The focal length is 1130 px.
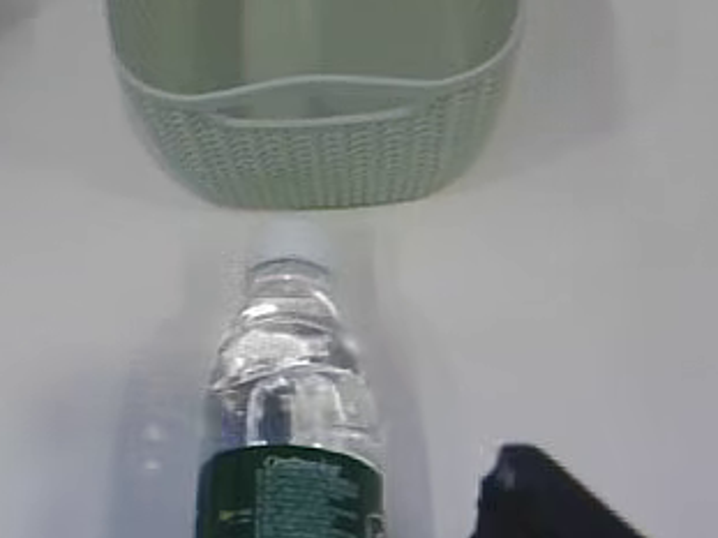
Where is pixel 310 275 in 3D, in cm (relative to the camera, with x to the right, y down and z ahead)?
(-1.7, 0.2, 40.3)

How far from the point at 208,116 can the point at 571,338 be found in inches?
6.17

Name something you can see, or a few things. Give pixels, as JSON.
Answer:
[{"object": "water bottle", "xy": [289, 522]}]

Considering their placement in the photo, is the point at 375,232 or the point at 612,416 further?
the point at 375,232

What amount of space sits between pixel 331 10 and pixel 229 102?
160mm

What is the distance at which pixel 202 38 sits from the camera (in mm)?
512

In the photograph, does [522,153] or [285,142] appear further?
[522,153]

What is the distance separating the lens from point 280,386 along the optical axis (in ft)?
1.194

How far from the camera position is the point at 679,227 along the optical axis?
17.78 inches

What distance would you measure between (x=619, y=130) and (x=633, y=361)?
104mm

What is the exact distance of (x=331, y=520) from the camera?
34.2 centimetres

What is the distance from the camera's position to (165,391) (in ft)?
1.394

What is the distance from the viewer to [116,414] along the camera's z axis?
0.420 m

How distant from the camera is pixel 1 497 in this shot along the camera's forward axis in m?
0.405

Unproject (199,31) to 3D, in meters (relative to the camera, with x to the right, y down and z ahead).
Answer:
(-0.073, -0.110, 0.515)

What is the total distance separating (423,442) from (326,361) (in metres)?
0.059

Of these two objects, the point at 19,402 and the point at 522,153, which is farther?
the point at 522,153

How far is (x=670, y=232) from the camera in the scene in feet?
1.478
